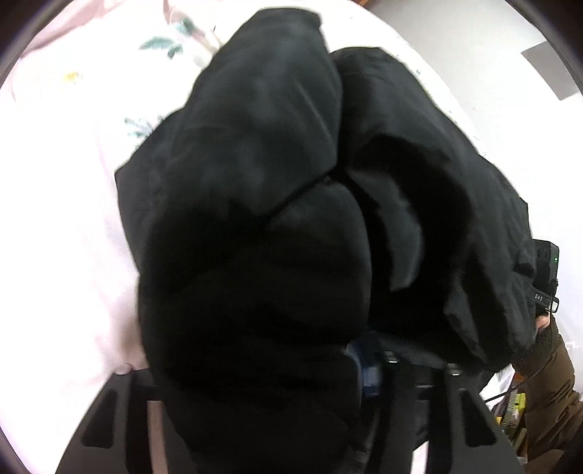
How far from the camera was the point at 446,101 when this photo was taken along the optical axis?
0.37m

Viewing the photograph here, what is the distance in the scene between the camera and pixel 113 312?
0.303ft

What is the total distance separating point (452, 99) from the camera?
38.7cm

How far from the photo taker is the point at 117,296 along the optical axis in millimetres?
94

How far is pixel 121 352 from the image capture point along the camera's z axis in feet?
0.30

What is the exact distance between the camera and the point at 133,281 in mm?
101

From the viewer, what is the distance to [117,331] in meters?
0.09
